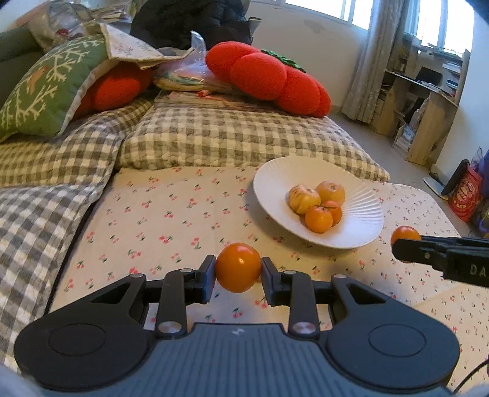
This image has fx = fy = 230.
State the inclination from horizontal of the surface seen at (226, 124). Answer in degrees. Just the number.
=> 9
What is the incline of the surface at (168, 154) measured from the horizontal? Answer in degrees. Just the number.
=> 74
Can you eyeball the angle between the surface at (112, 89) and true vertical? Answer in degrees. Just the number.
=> 21
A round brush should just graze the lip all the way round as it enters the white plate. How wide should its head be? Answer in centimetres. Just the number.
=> 19.6
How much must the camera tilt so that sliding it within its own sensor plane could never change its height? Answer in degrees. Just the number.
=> 50
